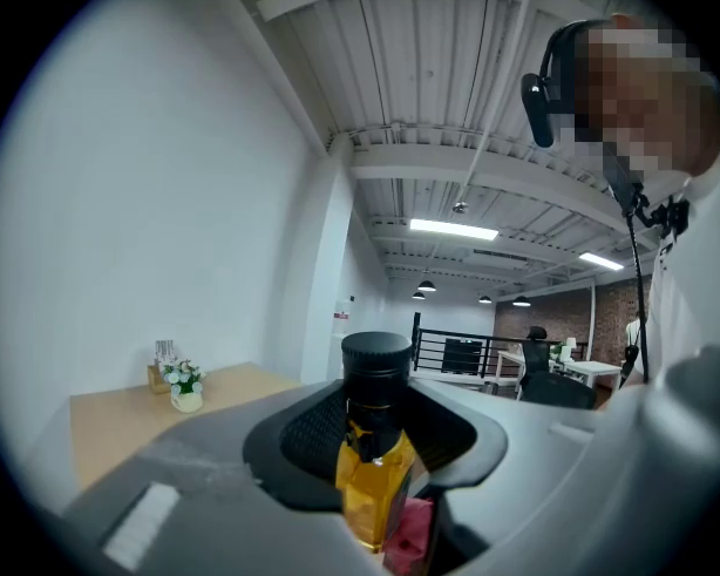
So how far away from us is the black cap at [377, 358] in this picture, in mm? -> 86 mm.
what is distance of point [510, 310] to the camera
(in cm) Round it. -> 418 cm.
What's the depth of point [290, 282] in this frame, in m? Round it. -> 1.33 m.
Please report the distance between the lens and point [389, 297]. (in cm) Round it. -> 452 cm.
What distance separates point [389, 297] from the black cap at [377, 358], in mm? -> 4509 mm.
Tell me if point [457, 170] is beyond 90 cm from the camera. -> Yes.
